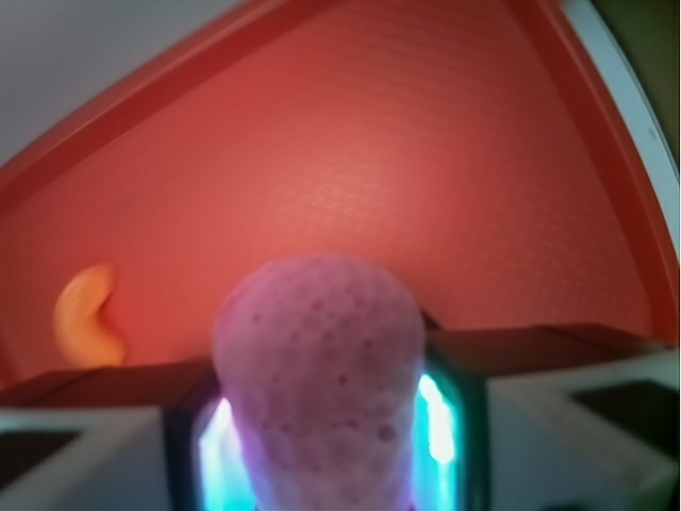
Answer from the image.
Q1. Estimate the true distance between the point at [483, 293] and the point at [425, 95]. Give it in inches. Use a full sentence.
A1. The direct distance between the point at [483, 293] and the point at [425, 95] works out to 4.6 inches.

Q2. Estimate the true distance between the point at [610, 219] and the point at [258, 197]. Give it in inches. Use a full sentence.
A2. The direct distance between the point at [610, 219] and the point at [258, 197] works out to 8.0 inches.

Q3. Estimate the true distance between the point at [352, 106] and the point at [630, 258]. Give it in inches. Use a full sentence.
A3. The direct distance between the point at [352, 106] and the point at [630, 258] works out to 7.2 inches.

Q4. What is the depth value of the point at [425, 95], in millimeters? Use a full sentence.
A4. The distance from the camera to the point at [425, 95] is 190 millimeters.

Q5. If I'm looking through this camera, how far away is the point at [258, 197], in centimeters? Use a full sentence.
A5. Measured from the camera, the point at [258, 197] is 20.4 centimeters away.

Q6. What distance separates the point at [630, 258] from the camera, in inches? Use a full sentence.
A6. Looking through the camera, the point at [630, 258] is about 7.5 inches away.

